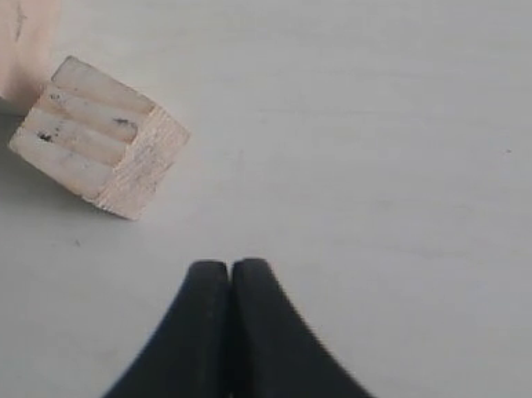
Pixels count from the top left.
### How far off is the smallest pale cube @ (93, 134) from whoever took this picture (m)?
0.29 m or so.

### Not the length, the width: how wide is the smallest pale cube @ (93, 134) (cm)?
roughly 7 cm

